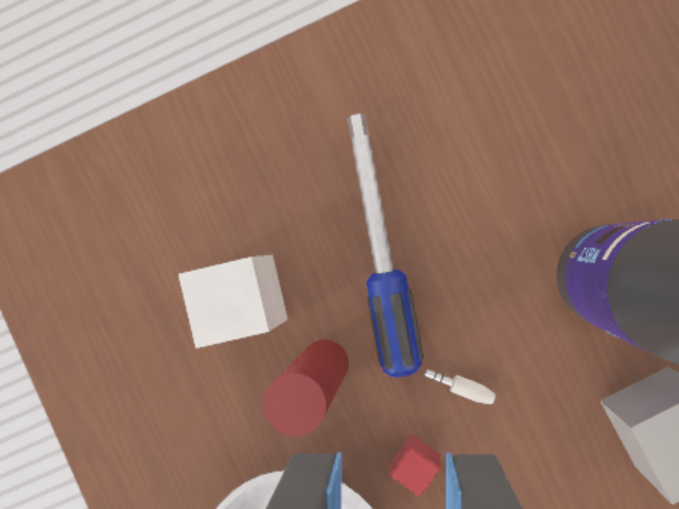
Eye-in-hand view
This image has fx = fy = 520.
### Does the end effector need a leftward or rightward shift to align with the block at (x=675, y=434)?
right

### how far left or right do the fingers have to go to be in line with the cylinder at (x=305, y=389)
[inches]
1.3 left

### On which side, left or right, of the fingers is the block at (x=233, y=299)?
left

